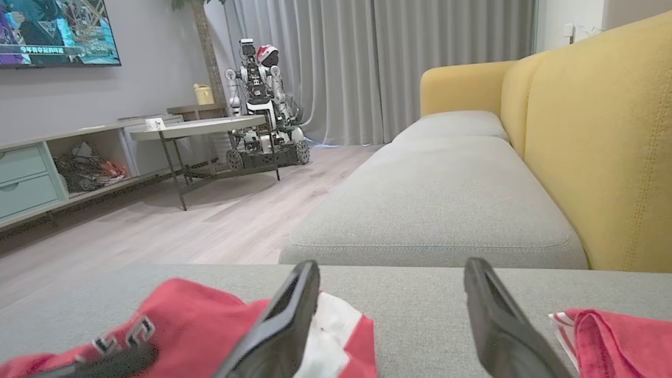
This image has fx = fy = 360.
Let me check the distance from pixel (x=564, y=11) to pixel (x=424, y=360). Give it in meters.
~2.54m
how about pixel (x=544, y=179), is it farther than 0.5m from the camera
yep
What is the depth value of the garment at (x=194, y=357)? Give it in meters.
~0.18m
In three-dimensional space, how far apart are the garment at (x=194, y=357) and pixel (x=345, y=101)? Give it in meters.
~3.92m
